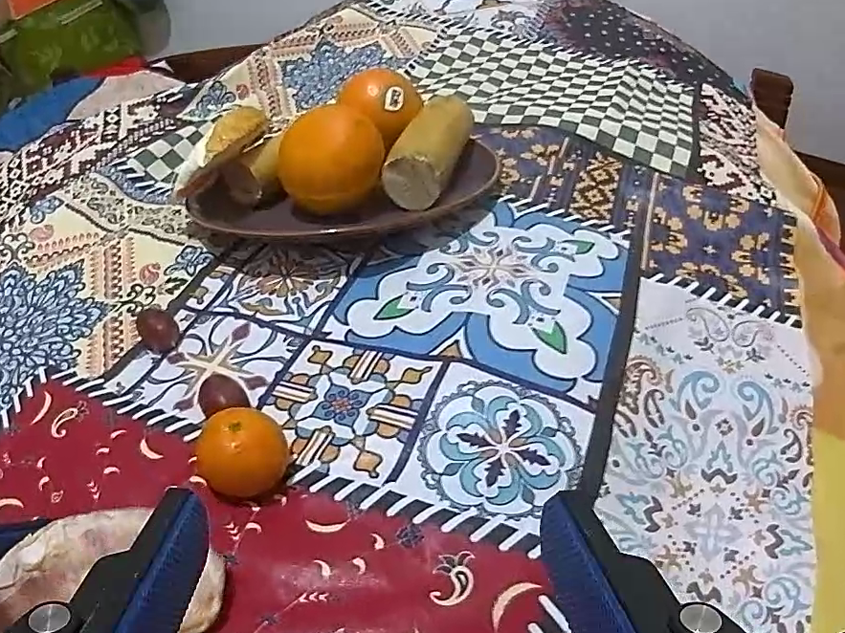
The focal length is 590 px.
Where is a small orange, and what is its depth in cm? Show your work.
Pixel: (241, 448)
Edge pixels: (195, 453), (289, 453)
Apparent size = 289 − 195 = 94 px
Physical size ≈ 3.4 cm
Depth = focal length × physical size ÷ apparent size = 590 × 3.4 ÷ 94 = 21.3 cm
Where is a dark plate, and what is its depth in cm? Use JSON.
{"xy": [214, 211], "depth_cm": 33.6}
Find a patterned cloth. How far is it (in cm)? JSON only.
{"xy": [634, 323], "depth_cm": 25.8}
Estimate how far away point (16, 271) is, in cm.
33.2
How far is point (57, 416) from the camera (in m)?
0.247
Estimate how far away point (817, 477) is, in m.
0.198
